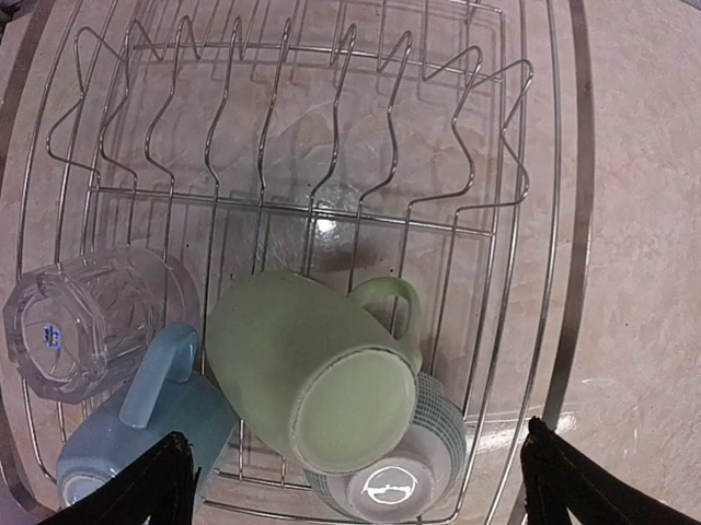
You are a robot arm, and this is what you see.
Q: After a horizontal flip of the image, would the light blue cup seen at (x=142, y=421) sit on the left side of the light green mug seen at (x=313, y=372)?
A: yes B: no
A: B
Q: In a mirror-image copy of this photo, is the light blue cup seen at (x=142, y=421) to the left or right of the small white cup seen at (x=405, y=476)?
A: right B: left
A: A
